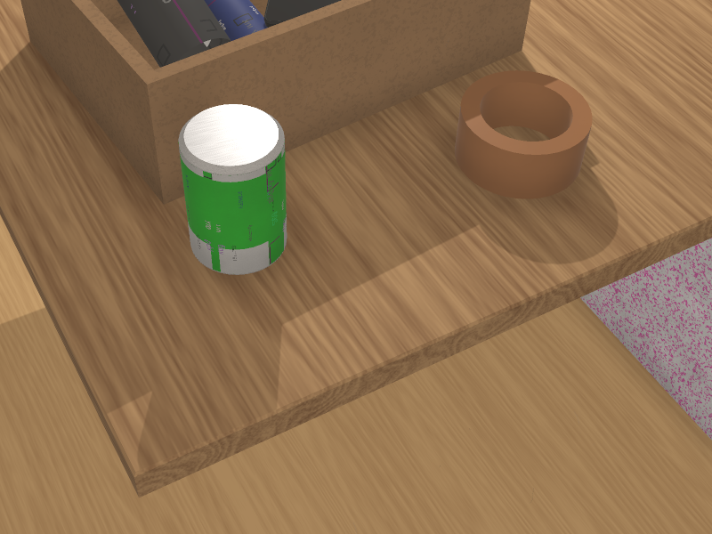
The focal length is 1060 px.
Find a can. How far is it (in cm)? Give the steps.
Pixel: (234, 188)
Endpoints: (230, 104), (236, 274)
Size in the image = sqrt((236 - 230)^2 + (274 - 104)^2) = 170 px
True size ≈ 12.6 cm
Depth = focal length * true size / size in the image = 1060 * 12.6 / 170 = 78.6 cm
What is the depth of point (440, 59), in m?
0.937
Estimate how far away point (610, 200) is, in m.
0.866
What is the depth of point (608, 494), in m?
1.403
